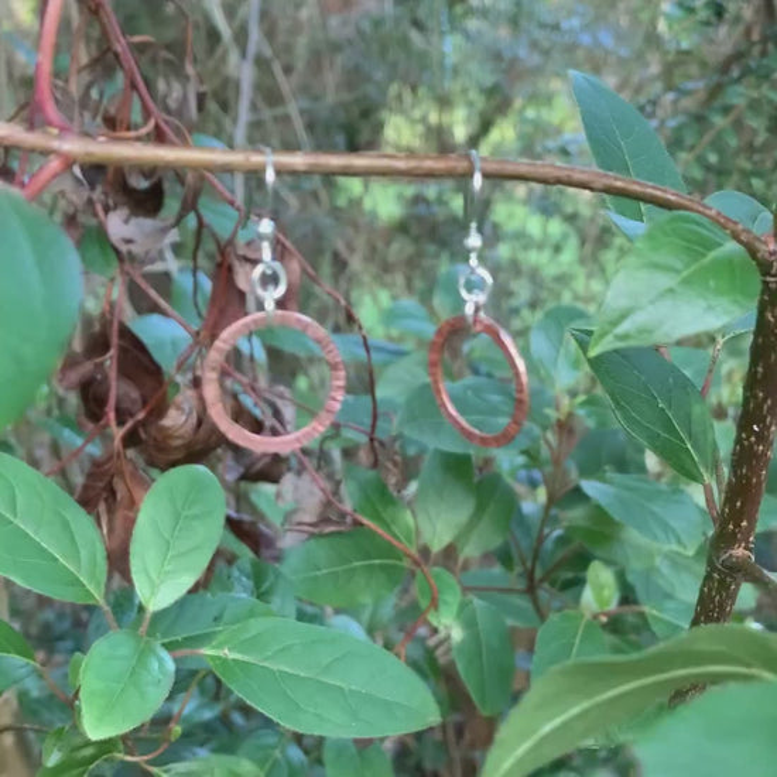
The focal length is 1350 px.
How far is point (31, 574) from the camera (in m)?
0.200
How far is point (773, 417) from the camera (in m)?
0.176
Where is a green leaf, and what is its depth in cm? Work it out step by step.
Location: (321, 680)
Endpoints: (205, 649), (437, 714)
Apparent size = √((437 - 205)² + (714 - 649)²) = 241 px
Actual size ≈ 3.5 cm
Distance = focal length × actual size / apparent size = 1350 × 3.5 / 241 = 19.6 cm
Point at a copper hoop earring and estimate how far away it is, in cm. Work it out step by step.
Location: (230, 335)
Endpoints: (267, 149), (273, 451)
Apparent size = √((273 - 267)² + (451 - 149)²) = 302 px
Actual size ≈ 4.4 cm
Distance = focal length × actual size / apparent size = 1350 × 4.4 / 302 = 19.7 cm
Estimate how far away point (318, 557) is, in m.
0.254
